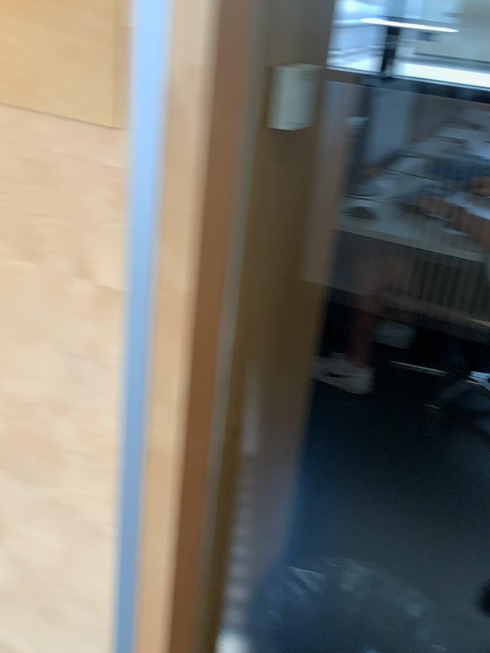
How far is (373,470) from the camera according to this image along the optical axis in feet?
8.62

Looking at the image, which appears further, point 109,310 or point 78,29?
point 109,310

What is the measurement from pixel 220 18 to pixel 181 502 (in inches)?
24.2

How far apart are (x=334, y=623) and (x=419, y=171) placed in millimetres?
2119

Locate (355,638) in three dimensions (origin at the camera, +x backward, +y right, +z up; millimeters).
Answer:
(-1645, 236, -665)

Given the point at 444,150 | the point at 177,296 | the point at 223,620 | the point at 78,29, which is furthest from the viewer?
the point at 444,150

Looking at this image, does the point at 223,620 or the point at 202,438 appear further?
the point at 223,620

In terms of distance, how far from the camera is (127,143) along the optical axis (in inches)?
31.1

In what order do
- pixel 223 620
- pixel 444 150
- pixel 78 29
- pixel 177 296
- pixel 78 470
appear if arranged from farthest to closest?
pixel 444 150 → pixel 223 620 → pixel 78 470 → pixel 177 296 → pixel 78 29

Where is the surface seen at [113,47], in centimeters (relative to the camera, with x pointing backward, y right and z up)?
(-77, -13, 29)

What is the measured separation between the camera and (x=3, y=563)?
3.89 feet

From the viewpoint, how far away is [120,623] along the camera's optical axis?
3.57ft

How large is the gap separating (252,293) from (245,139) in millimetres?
301

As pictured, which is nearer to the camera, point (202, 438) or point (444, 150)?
point (202, 438)

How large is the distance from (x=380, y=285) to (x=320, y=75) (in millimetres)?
1856

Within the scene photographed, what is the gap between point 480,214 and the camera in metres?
2.85

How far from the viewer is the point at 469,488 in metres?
2.58

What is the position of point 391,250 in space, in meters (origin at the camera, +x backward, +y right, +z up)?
(-2.76, 0.53, 0.28)

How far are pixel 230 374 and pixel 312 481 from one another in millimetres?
1401

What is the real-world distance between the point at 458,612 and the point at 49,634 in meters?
1.22

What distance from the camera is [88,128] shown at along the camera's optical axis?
2.67ft

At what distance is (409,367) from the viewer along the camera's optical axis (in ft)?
10.3

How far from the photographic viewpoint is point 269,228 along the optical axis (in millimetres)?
1225
